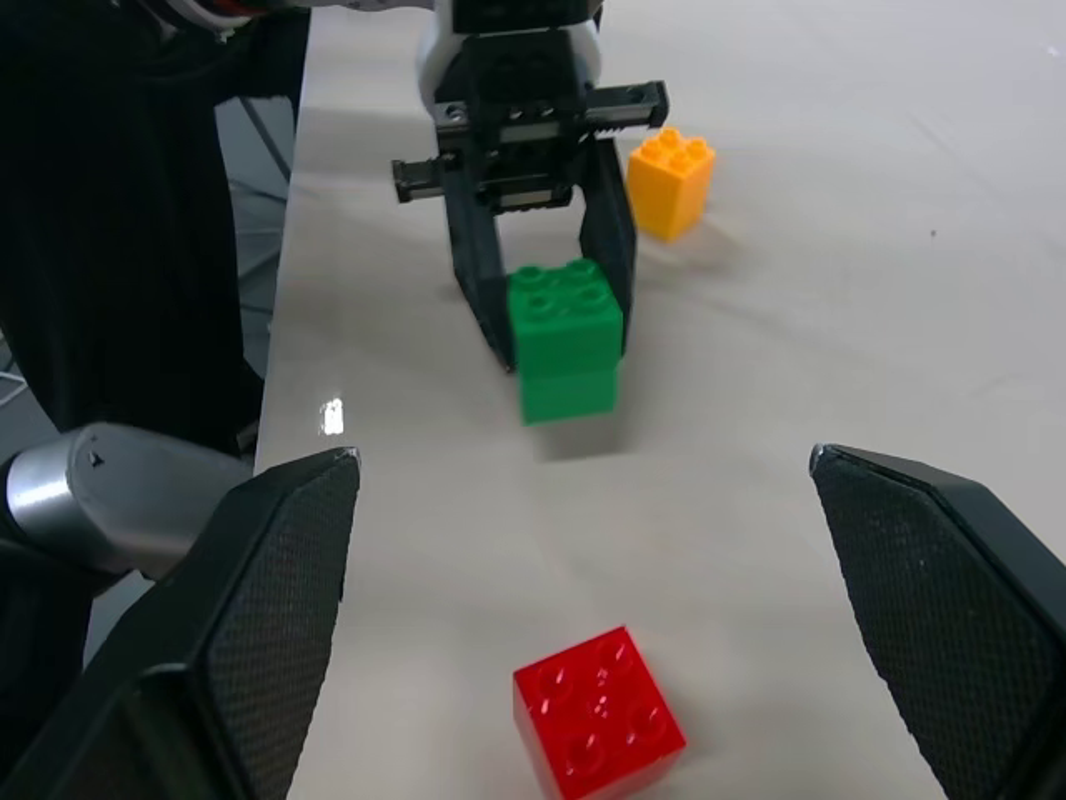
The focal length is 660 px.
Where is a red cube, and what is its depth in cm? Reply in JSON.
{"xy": [597, 725], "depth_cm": 14.5}
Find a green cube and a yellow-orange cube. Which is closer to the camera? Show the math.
Green cube: pixel (563, 309), depth: about 19.3 cm
Yellow-orange cube: pixel (672, 167), depth: about 29.5 cm
Compare the depths: 19.3 < 29.5
Closer: green cube
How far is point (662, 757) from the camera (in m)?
0.14
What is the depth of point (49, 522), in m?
0.34
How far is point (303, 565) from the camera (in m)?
0.08
